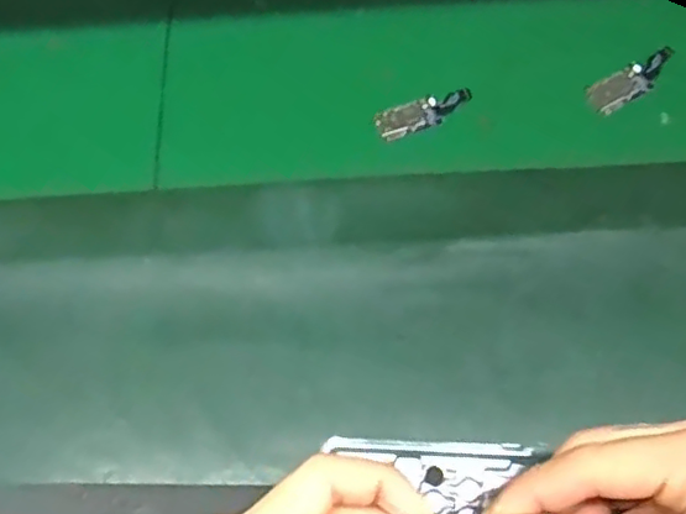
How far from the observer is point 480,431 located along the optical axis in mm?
350

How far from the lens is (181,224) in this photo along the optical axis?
0.408m

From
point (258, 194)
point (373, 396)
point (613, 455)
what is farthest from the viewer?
point (258, 194)

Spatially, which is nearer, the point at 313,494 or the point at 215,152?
the point at 313,494

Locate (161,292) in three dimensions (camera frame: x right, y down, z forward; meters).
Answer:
(-0.098, 0.019, 0.395)

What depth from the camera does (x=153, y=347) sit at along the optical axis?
386 mm

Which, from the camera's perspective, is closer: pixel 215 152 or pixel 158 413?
pixel 158 413

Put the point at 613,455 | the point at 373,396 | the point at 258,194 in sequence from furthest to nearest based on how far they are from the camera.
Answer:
the point at 258,194, the point at 373,396, the point at 613,455

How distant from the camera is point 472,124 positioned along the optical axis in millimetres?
433

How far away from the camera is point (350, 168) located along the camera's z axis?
428 mm

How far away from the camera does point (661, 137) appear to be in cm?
41.7

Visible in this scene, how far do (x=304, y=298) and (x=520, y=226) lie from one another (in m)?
0.125

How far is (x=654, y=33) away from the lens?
0.446 metres

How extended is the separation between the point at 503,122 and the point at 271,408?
214 mm

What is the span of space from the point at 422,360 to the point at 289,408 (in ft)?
0.233

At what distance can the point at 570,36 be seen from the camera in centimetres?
45.3

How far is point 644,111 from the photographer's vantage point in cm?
42.6

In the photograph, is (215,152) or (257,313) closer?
(257,313)

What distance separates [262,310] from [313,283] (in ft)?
0.100

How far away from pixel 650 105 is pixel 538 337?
6.48 inches

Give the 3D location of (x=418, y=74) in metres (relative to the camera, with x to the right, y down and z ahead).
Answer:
(0.046, -0.112, 0.449)

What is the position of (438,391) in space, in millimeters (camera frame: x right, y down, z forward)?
(47, 67, 360)

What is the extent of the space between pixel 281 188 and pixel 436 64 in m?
0.128
